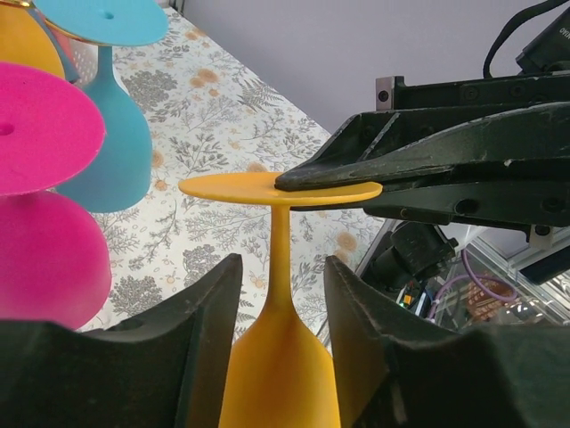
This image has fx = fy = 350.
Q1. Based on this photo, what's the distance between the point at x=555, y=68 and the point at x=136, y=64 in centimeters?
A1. 67.4 cm

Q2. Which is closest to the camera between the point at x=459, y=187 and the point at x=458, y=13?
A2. the point at x=459, y=187

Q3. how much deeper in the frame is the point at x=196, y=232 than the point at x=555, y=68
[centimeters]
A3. 31.0 cm

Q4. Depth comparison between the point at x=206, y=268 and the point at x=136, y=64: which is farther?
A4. the point at x=136, y=64

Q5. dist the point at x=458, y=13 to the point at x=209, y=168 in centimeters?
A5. 50.8 cm

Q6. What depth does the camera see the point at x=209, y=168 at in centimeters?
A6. 58.3 cm

